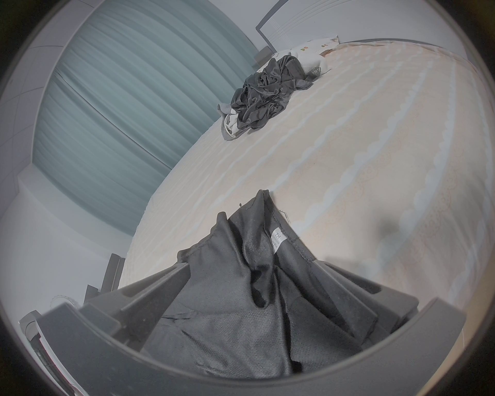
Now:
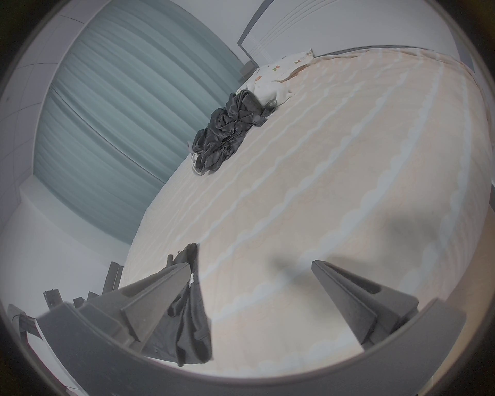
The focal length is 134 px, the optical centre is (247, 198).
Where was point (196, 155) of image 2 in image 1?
[233, 113]
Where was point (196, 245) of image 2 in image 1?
[269, 193]
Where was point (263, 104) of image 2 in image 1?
[306, 71]
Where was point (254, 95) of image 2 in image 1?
[298, 60]
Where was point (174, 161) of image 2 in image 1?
[183, 146]
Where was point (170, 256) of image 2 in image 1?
[222, 213]
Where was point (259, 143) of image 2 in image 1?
[317, 97]
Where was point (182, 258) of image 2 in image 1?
[256, 208]
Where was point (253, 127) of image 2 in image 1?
[297, 91]
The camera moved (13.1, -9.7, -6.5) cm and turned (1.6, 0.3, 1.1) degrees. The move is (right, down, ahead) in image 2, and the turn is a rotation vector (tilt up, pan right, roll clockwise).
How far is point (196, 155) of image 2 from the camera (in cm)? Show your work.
In image 1: (233, 113)
Lens distortion: too large to triangulate
Estimated depth ≈ 45.9 cm
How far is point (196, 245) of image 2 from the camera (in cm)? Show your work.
In image 1: (269, 193)
Lens distortion: small
Without the rotation = (269, 193) rotated by (-1.6, -0.3, -1.1) degrees = (268, 196)
Parallax in x = 268 − 196 = 72 px
Pixels from centre = 268 − 247 = 21 px
Depth = (focal length × move right − pixels from centre × move ahead) ÷ parallax = (134 × 13.1 − 21 × (-6.5)) ÷ 72 = (1755.4 − (-136.5)) ÷ 72 = 1891.9 ÷ 72 = 26.3 cm
